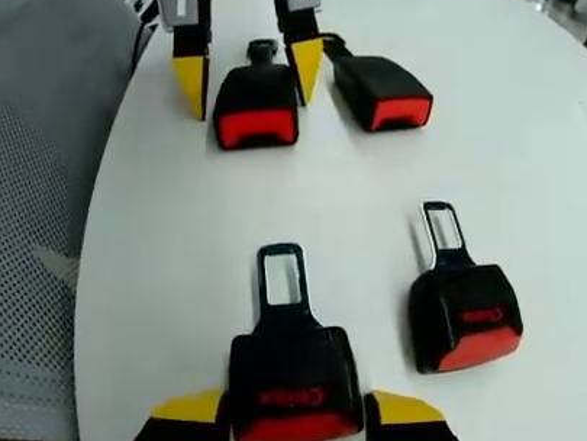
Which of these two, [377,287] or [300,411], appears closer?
[300,411]

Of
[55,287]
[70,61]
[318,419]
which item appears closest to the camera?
[318,419]

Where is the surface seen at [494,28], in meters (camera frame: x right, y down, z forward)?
(0.374, -0.367, 0.396)

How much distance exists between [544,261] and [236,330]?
20.6cm

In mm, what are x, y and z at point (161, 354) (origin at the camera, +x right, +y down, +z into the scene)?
(-66, 66, 134)

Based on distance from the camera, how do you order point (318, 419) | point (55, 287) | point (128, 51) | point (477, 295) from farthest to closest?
1. point (128, 51)
2. point (55, 287)
3. point (477, 295)
4. point (318, 419)

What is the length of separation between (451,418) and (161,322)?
0.521ft

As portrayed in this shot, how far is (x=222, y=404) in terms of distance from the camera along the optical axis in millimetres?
91

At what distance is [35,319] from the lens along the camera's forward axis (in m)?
0.128

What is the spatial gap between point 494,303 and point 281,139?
15.3 cm

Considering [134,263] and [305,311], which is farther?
[134,263]

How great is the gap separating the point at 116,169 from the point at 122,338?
12.2 centimetres

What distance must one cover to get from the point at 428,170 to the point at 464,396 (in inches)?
5.68

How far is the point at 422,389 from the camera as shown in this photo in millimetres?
126

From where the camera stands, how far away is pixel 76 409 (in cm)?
11.8

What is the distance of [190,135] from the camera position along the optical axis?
20.9 cm

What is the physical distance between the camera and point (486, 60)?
11.97 inches

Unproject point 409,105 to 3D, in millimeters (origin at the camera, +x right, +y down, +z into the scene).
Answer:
(78, -79, 187)

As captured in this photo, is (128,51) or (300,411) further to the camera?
(128,51)

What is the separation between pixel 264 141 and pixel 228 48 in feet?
0.533

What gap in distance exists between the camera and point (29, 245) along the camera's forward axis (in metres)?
0.144

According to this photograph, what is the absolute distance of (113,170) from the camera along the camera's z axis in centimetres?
19.4

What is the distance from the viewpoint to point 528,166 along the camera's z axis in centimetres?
20.6
